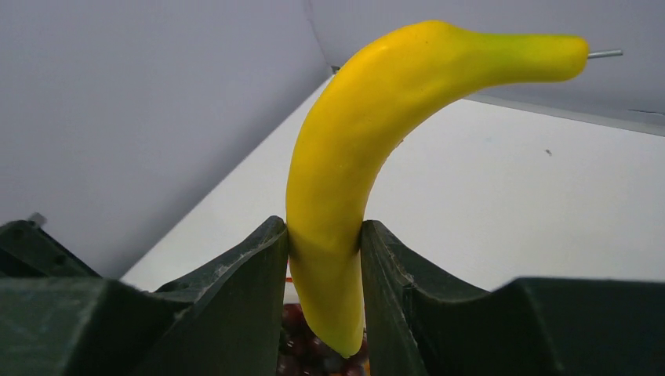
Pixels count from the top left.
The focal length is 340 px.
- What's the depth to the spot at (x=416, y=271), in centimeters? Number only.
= 9
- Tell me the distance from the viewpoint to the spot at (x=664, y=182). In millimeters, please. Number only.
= 387
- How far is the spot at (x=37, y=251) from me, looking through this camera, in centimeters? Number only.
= 24
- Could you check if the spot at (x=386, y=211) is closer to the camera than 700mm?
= yep
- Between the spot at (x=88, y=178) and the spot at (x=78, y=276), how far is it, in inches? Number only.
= 18
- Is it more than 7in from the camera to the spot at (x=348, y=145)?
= nope
